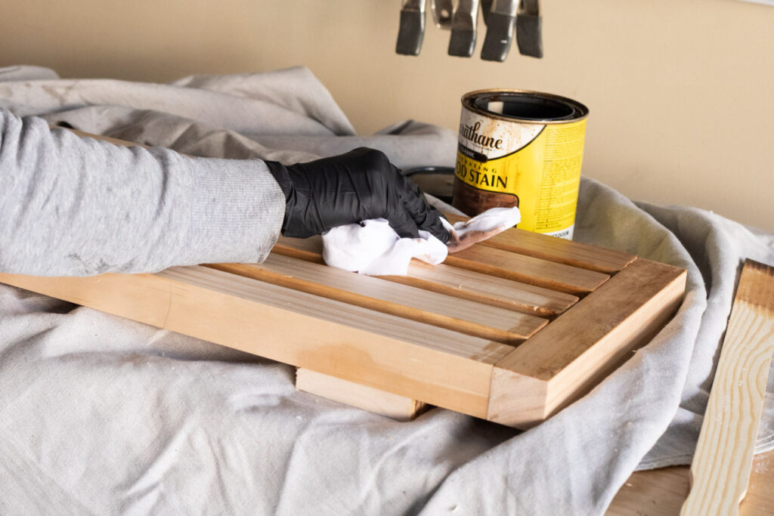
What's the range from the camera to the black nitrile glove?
95.6 centimetres
